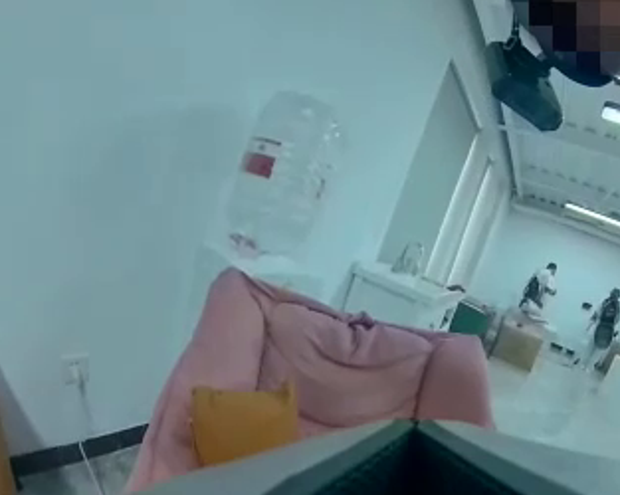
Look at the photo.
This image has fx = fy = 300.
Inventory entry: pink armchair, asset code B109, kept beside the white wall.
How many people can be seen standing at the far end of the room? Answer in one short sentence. There are two people at the far end of the room.
how far behind the surface at [317, 161], depth-wise, is the surface at [565, 296]? Answer in a sentence. That's about 269 cm.
Tell me how far into the scene the surface at [383, 280] sits, measured from the camera. Tell me briefly. Roughly 159 cm from the viewpoint.
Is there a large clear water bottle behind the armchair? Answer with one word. Yes
Not the pixel distance, the real one: how far is the pink seat @ [308, 357] from the surface at [565, 296]? Tell me briefly. Around 499 cm, point to point.
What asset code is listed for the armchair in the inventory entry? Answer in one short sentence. The armchair's asset code is B109.
Camera-to-pink seat @ [308, 357] range? Tell me briefly. Roughly 59 cm.
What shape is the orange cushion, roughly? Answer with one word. Square
